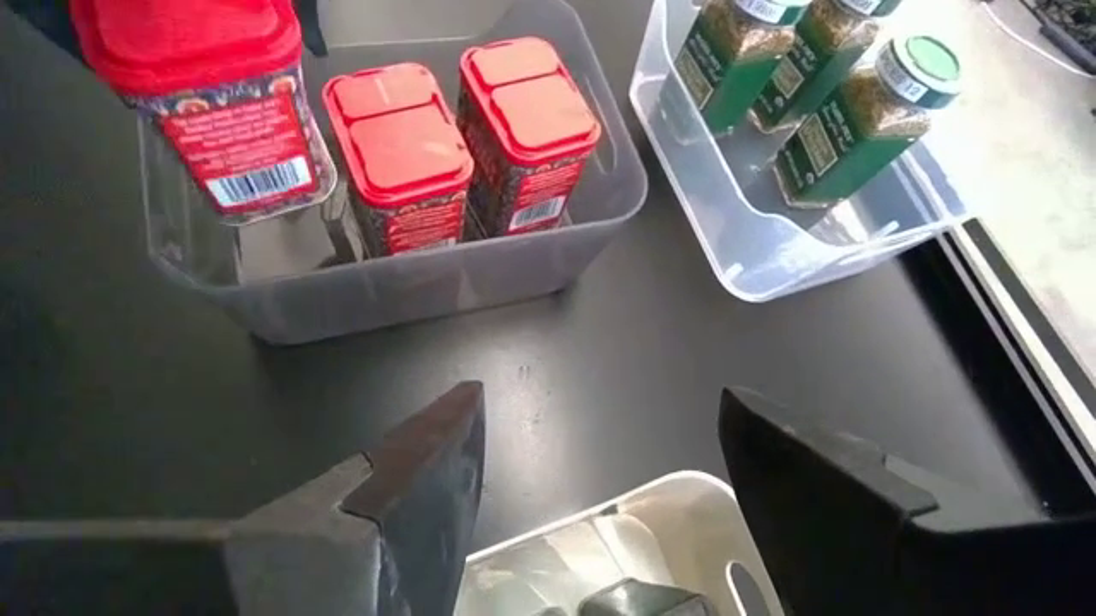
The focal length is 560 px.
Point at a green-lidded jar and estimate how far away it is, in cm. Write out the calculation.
Position in the image: (869, 120)
Endpoints: (838, 90), (895, 156)
Size in pixels = √((895 - 838)² + (156 - 90)²) = 87 px
Real size ≈ 5.0 cm
Depth = focal length · real size / size in pixels = 560 · 5.0 / 87 = 32.2 cm
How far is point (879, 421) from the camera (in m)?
0.331
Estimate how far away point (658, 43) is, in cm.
33.6
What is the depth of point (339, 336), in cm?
28.4
